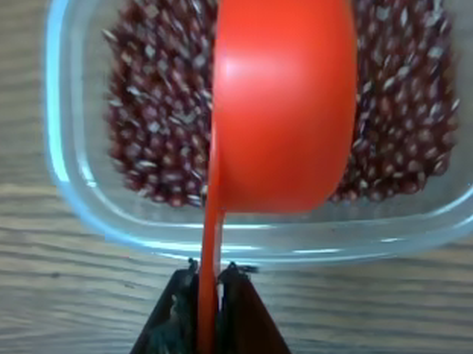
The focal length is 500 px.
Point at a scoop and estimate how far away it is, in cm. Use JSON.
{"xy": [285, 28], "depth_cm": 9.0}
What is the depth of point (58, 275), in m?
0.246
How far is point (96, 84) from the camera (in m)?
0.193
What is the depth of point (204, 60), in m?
0.185
